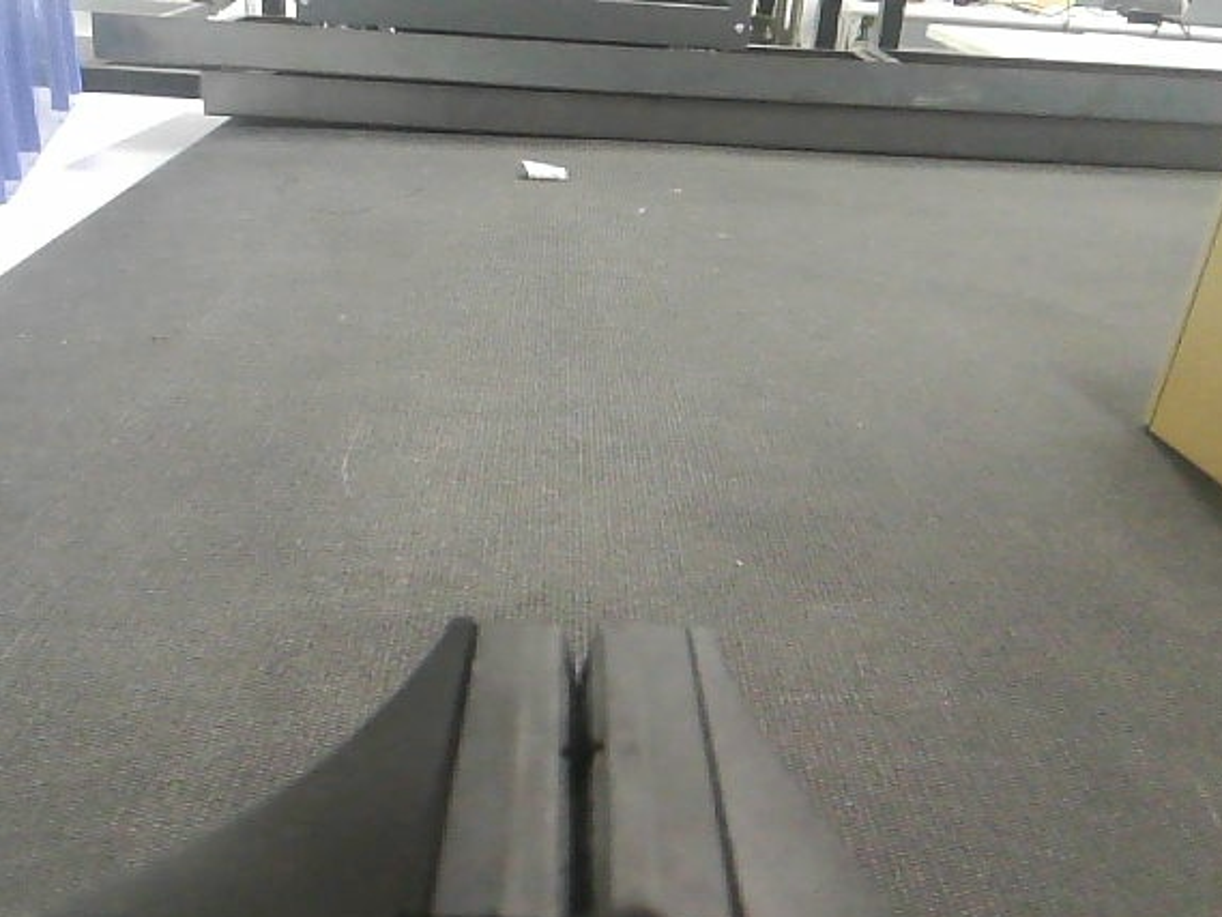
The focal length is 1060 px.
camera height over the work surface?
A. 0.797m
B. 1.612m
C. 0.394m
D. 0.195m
D
